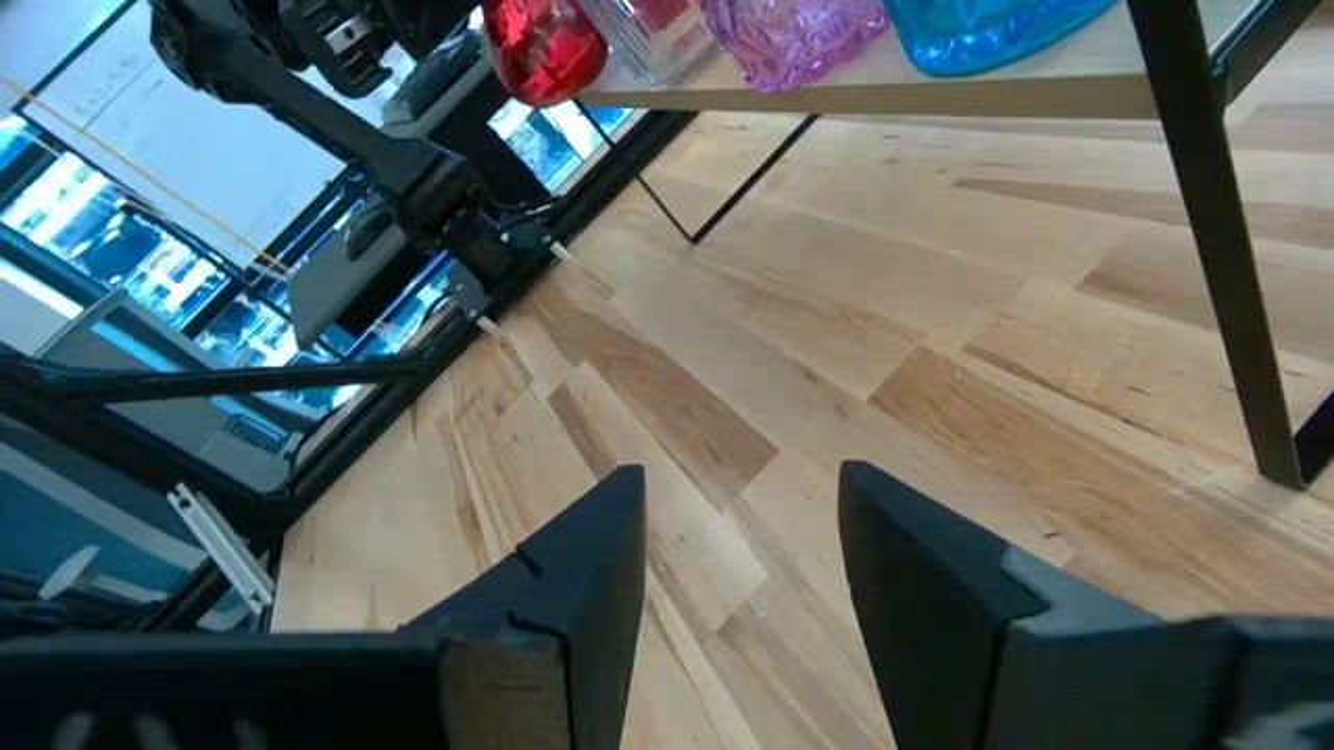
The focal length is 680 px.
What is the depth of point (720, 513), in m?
0.34
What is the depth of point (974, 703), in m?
0.07
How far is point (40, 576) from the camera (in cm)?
159.0
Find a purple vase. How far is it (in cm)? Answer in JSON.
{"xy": [788, 38], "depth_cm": 22.0}
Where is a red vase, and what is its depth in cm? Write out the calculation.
Position in the image: (549, 44)
Opposite edges: (495, 54), (605, 54)
Apparent size = 605 - 495 = 110 px
Real size: about 6.3 cm
Depth = focal length * real size / apparent size = 680 * 6.3 / 110 = 38.9 cm
